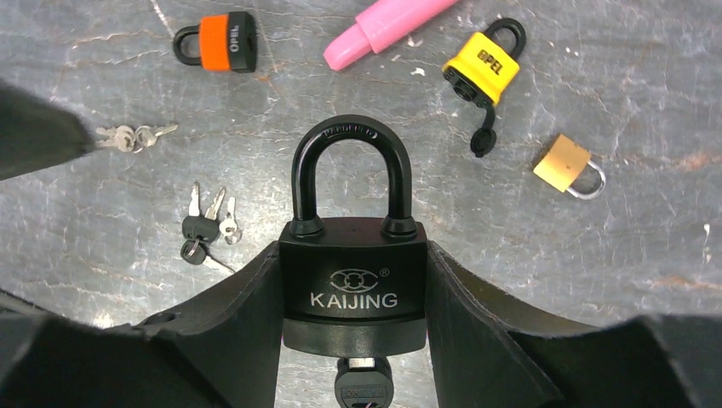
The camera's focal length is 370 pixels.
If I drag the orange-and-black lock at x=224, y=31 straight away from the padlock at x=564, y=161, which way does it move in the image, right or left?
left
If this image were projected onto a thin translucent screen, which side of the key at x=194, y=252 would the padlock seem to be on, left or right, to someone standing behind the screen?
left
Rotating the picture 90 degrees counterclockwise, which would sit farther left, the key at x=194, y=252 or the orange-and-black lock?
the orange-and-black lock
